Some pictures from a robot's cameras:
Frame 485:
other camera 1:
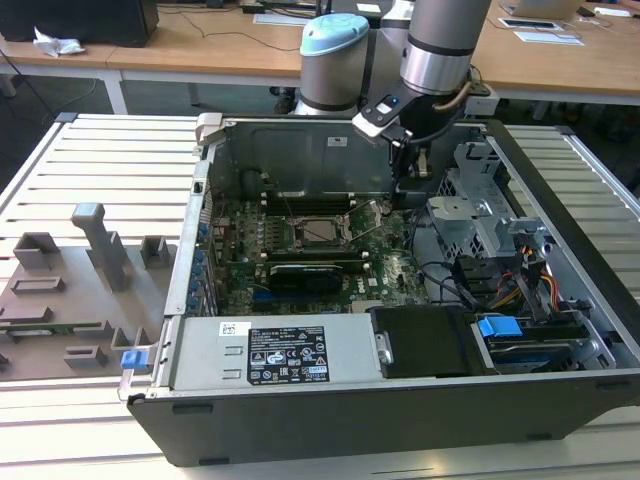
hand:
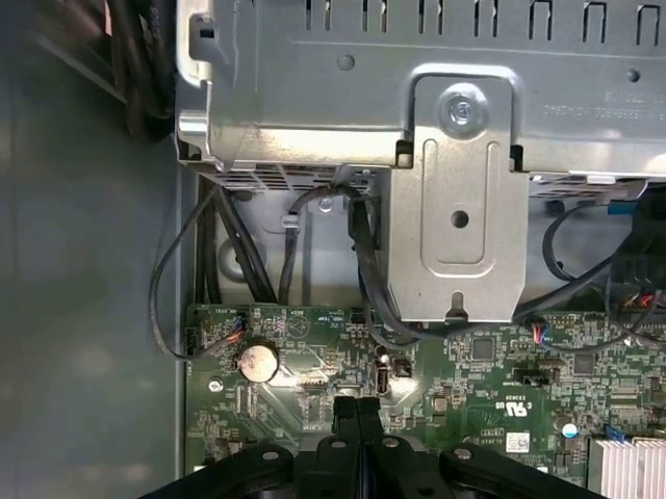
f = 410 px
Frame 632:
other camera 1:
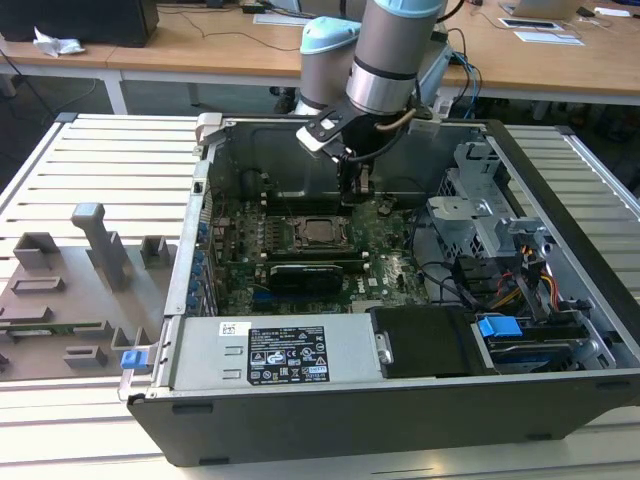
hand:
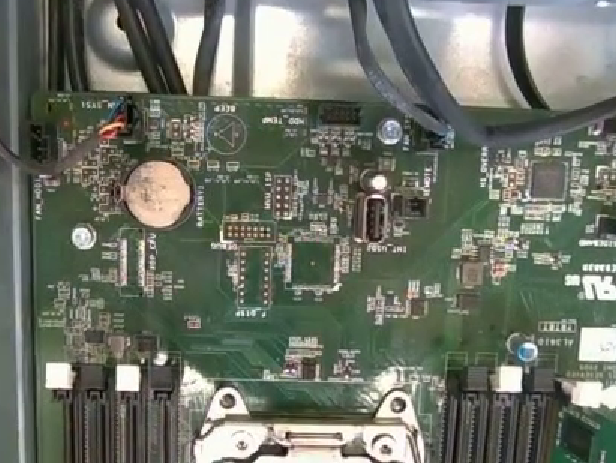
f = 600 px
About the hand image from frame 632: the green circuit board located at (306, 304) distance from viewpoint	7.5 in.
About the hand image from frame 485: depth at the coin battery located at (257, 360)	8.6 in.
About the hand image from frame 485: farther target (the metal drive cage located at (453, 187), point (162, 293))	Point (162, 293).
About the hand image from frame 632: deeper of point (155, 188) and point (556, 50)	Point (556, 50).
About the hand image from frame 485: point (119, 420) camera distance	6.0 in.
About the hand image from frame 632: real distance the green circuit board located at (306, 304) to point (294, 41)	3.4 in.
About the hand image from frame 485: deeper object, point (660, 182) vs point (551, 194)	Point (551, 194).
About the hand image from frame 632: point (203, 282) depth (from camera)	7.4 in.
